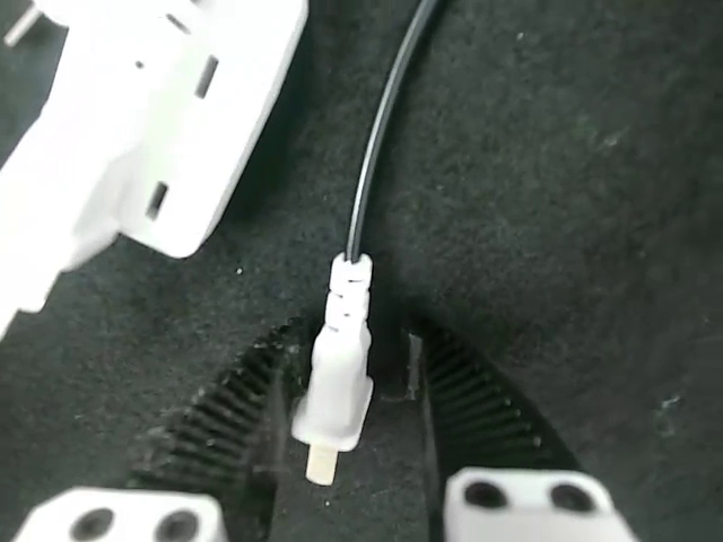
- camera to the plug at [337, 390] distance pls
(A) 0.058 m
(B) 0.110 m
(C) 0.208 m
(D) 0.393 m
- (B) 0.110 m
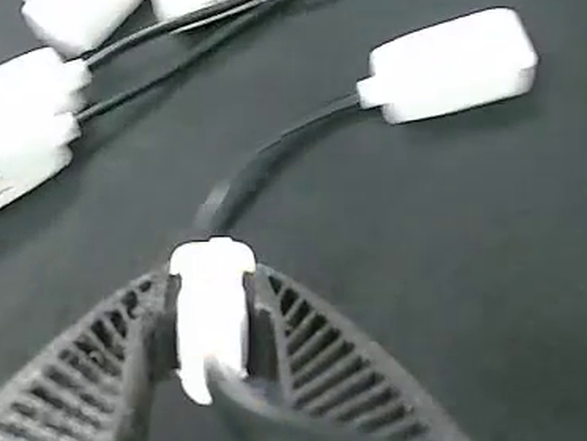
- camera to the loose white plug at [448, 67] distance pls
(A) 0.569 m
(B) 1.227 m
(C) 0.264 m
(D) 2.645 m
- (C) 0.264 m
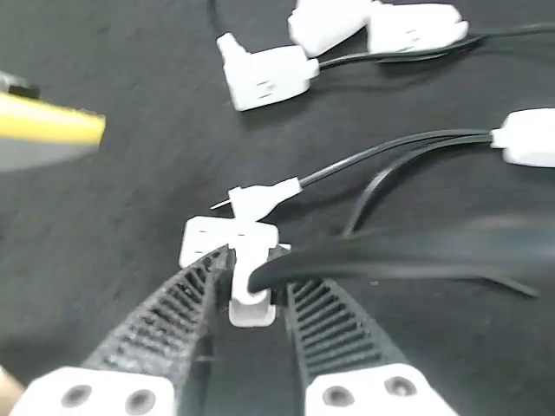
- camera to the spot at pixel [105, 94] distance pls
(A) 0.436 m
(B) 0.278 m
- (B) 0.278 m
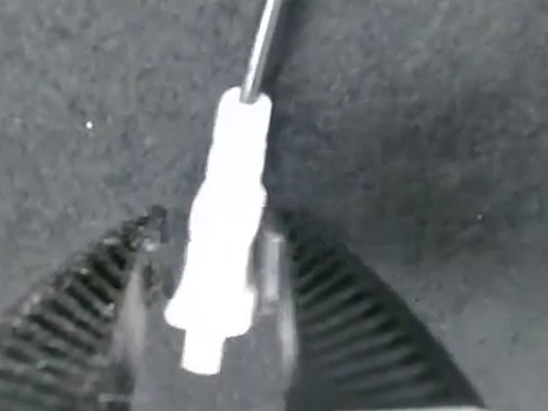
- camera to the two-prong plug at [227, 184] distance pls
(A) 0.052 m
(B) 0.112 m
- (B) 0.112 m
